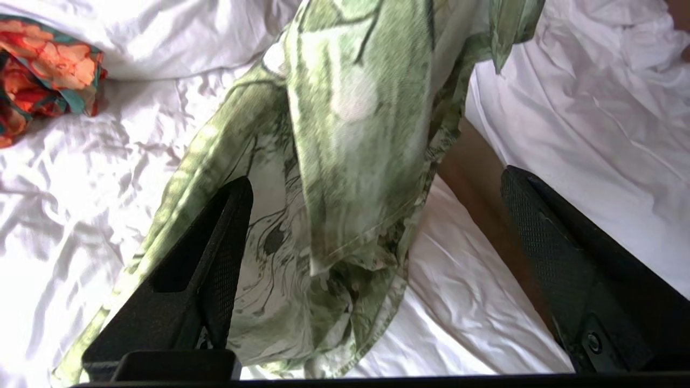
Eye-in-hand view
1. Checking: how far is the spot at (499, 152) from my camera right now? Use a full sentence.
The spot at (499, 152) has a depth from the camera of 1205 mm.
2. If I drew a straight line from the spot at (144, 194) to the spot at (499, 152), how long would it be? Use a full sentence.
Between the spot at (144, 194) and the spot at (499, 152), the distance is 1090 mm.
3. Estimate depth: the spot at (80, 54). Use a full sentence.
The spot at (80, 54) has a depth from the camera of 596 mm.
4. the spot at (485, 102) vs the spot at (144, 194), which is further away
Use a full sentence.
In this photo, of the spot at (485, 102) and the spot at (144, 194), the more distant one is the spot at (485, 102).
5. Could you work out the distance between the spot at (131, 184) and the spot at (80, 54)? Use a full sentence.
Measured in 3D, the distance from the spot at (131, 184) to the spot at (80, 54) is 248 mm.
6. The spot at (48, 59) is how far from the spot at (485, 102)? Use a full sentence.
Measured point to point, the spot at (485, 102) and the spot at (48, 59) are 1177 mm apart.
